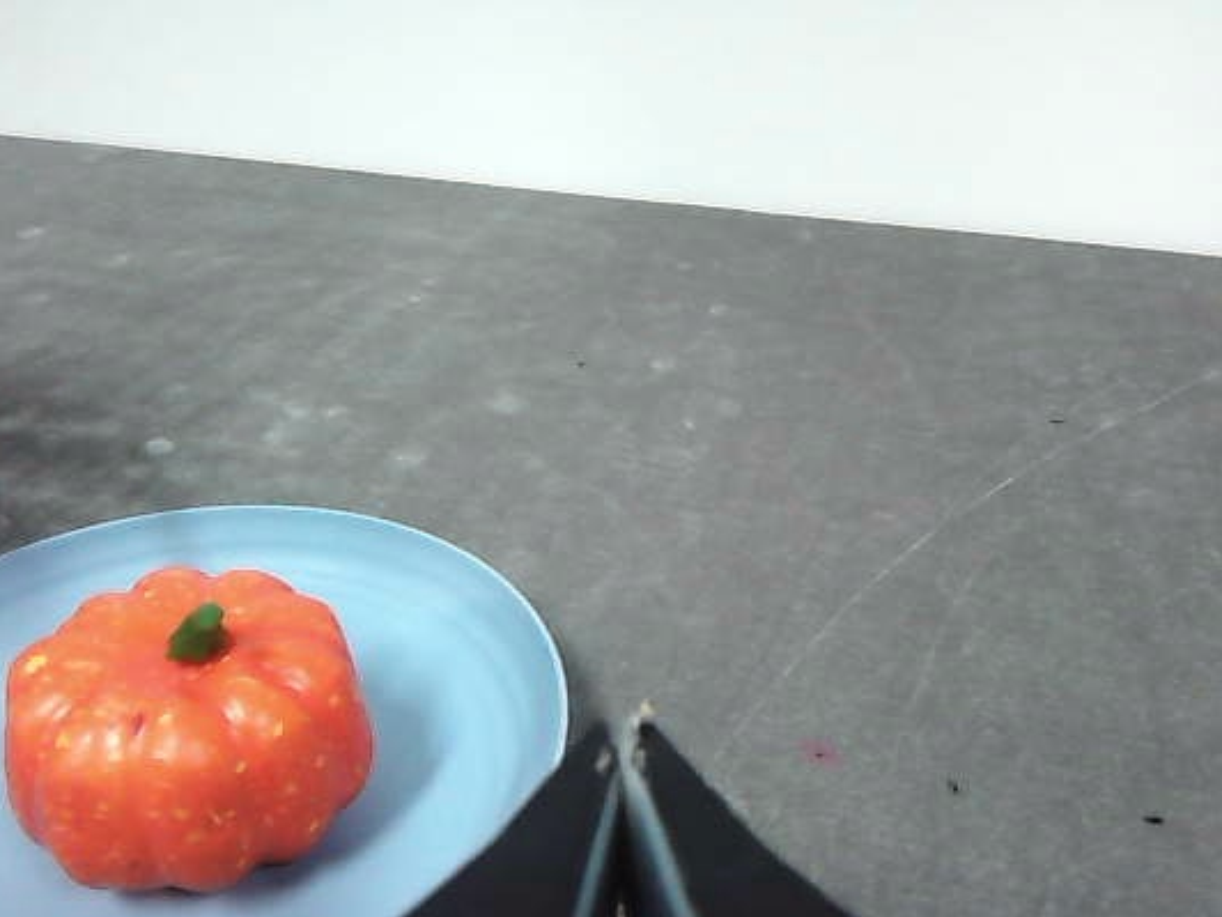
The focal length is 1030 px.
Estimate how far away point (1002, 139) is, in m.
0.677
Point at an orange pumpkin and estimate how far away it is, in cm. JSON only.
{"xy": [194, 736], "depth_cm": 21.8}
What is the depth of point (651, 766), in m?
0.114
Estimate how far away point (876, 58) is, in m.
0.669
